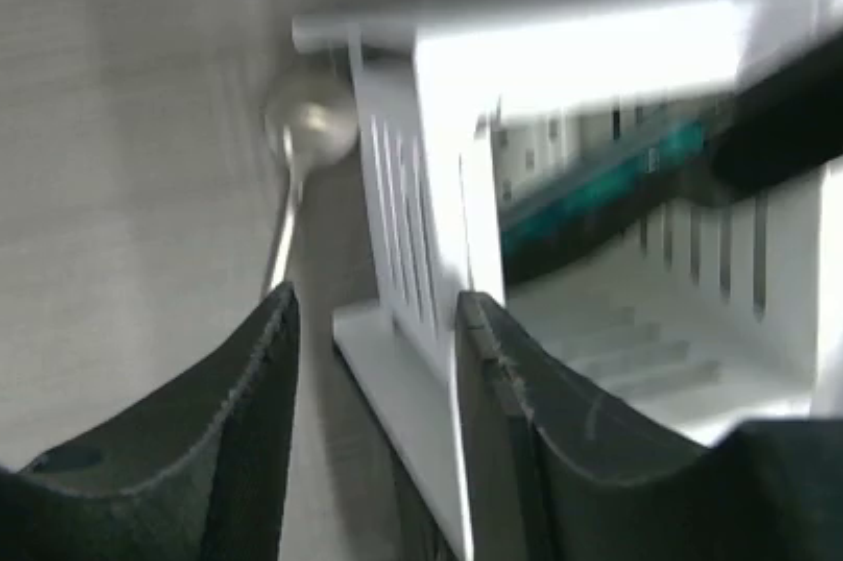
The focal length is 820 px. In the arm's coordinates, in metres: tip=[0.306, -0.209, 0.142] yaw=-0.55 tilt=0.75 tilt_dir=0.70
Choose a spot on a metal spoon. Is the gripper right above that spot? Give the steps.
Metal spoon: at (309, 105)
Going straight down, the gripper lands at: (278, 193)
Gap right in the image: about 0.009 m
Gap up in the image: about 0.029 m
Image right, in the arm's axes = (cos(yaw), sin(yaw)) = (cos(-0.55), sin(-0.55)) = (0.853, -0.523)
Image up, in the arm's axes = (-sin(yaw), cos(yaw)) = (0.523, 0.853)
Move = gap right * image right + gap up * image up = 0.009 * (0.853, -0.523) + 0.029 * (0.523, 0.853) = (0.023, 0.020) m
New position = tip + move = (0.306, -0.209) + (0.023, 0.020) = (0.329, -0.189) m
Length of the move = sqrt(0.023^2 + 0.020^2) = 0.030 m
Lined up (within 0.02 m)? 0.030 >= 0.02, so no
